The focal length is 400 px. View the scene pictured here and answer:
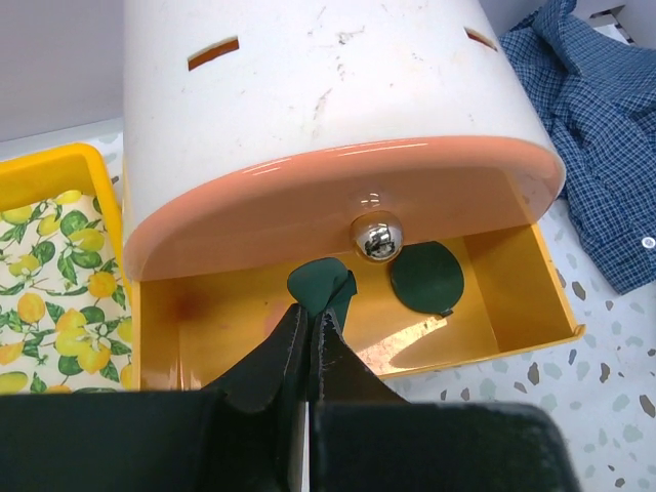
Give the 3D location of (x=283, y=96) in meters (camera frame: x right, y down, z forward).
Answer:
(-0.018, -0.053, 0.137)

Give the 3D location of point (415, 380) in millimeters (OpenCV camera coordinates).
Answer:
(72, 117, 355)

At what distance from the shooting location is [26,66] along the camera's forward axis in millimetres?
338

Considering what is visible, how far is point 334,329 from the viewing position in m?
0.12

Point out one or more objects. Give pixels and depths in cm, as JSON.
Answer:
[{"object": "chrome knob", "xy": [376, 236], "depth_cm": 16.3}, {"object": "dark green disc", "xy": [320, 283], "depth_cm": 13.8}]

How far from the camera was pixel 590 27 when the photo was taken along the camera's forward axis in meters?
0.53

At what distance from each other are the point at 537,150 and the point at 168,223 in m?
0.14

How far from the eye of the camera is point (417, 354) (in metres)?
0.26

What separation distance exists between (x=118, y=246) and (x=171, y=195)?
0.19 metres

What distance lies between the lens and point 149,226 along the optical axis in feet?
0.48

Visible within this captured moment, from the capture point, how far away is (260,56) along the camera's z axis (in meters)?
0.14

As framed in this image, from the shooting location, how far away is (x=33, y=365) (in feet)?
0.96

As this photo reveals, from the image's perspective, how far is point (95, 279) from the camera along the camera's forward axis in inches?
12.84

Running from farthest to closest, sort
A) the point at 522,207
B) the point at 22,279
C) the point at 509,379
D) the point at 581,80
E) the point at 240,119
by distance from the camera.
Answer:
the point at 581,80 > the point at 509,379 > the point at 22,279 > the point at 522,207 > the point at 240,119

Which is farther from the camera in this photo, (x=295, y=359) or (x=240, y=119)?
(x=240, y=119)

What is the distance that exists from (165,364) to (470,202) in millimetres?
175

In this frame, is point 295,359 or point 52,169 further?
point 52,169

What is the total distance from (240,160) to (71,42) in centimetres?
31.3
